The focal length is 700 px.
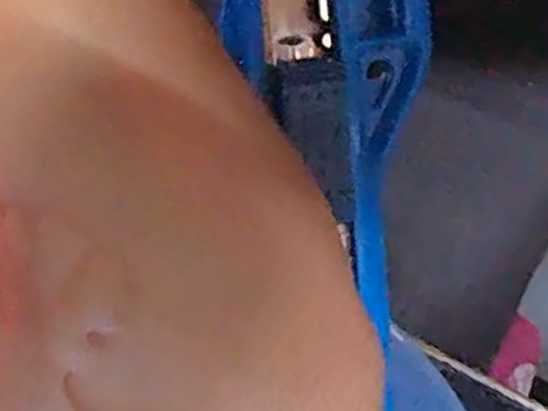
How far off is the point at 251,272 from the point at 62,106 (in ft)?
0.120

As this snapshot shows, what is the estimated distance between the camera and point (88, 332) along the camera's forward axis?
9.9 cm

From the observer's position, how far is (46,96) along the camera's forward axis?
0.100 m

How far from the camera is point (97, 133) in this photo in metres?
0.100

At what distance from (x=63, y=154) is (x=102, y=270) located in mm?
18

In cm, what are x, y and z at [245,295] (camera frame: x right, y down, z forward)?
(-0.5, 1.2, 10.2)

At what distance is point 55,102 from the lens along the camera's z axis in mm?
100

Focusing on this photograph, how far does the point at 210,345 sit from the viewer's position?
101 mm

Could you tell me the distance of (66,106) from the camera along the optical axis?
0.327 ft

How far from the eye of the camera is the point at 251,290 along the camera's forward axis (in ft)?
0.336

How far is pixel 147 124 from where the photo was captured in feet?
0.333

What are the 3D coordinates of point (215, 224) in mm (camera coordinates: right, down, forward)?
(-9, 3, 101)

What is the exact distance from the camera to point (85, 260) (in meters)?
0.097

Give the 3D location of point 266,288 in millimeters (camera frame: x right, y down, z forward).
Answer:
(-2, 12, 103)
